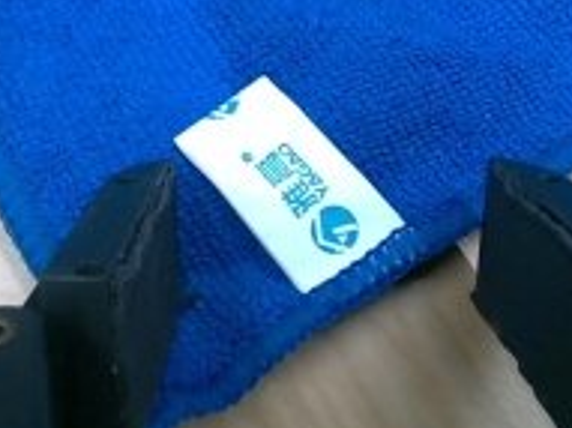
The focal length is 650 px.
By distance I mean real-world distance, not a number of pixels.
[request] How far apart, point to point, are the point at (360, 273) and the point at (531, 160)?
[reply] 3.2cm
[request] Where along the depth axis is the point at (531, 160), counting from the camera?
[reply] 10.0cm
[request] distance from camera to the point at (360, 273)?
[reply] 10.4cm
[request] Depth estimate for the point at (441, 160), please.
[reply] 10.0cm
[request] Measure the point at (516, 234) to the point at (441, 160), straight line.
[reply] 2.2cm
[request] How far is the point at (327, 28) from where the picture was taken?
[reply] 10.9cm
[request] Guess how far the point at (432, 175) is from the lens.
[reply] 9.9cm
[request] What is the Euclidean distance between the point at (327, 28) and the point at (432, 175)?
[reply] 3.1cm
